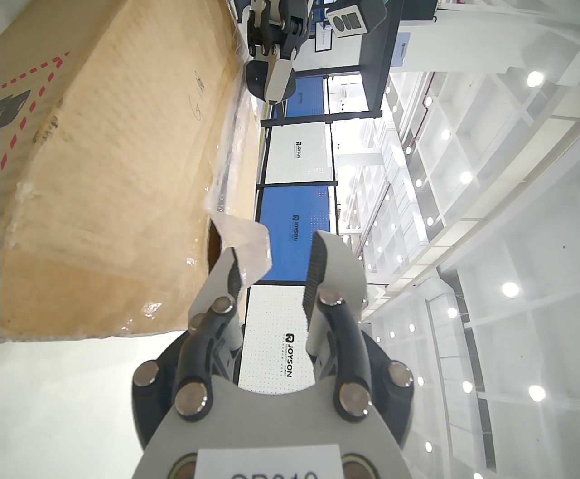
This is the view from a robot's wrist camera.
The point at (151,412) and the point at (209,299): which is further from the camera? the point at (209,299)
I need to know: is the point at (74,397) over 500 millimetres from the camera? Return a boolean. false
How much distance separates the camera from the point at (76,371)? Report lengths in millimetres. 224 millimetres
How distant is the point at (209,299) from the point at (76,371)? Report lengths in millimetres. 254 millimetres
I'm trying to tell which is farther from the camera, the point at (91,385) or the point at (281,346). the point at (281,346)
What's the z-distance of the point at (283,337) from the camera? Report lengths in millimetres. 2179 millimetres
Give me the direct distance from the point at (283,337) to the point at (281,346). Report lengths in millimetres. 83 millimetres
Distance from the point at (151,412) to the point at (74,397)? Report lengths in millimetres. 268 millimetres
